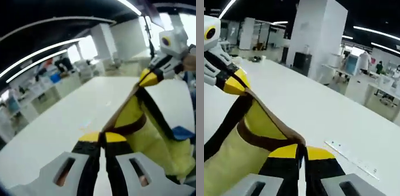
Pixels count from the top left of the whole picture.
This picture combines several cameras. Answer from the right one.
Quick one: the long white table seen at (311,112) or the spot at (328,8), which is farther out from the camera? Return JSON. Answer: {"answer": "spot at (328,8)"}
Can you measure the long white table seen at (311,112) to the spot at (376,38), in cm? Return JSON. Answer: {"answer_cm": 601.6}
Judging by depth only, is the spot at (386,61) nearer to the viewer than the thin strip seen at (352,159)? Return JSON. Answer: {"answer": false}
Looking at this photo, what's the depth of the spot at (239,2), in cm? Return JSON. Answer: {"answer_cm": 321.3}
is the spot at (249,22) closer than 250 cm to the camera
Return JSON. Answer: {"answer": false}
